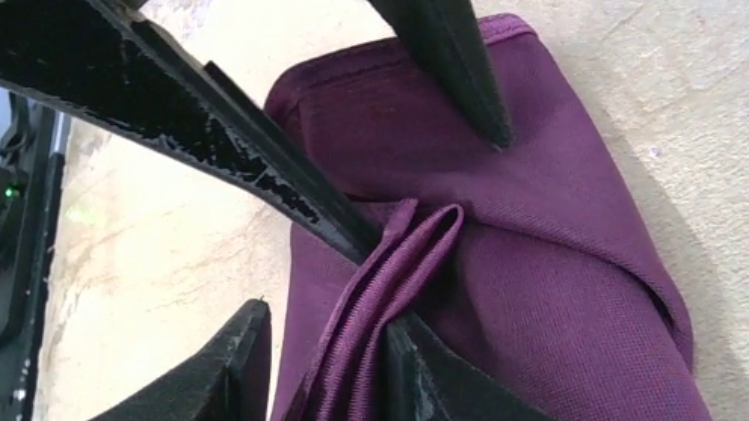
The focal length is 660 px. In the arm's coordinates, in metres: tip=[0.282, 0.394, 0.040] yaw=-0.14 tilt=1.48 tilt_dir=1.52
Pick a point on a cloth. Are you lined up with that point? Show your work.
Cloth: at (517, 257)
Spot straight below the gripper: (398, 342)
Gap right in the picture: about 0.043 m
Gap up in the picture: about 0.001 m
Picture right, in the arm's axes = (cos(yaw), sin(yaw)) = (cos(-0.14), sin(-0.14)) = (0.990, -0.140)
Picture up, in the arm's axes = (-sin(yaw), cos(yaw)) = (0.140, 0.990)
Move = gap right * picture right + gap up * picture up = 0.043 * (0.990, -0.140) + 0.001 * (0.140, 0.990) = (0.043, -0.005) m
New position = tip + move = (0.282, 0.394) + (0.043, -0.005) = (0.325, 0.389) m
Length of the move = sqrt(0.043^2 + (-0.005)^2) = 0.043 m
Lined up (within 0.02 m)? 0.043 >= 0.02, so no
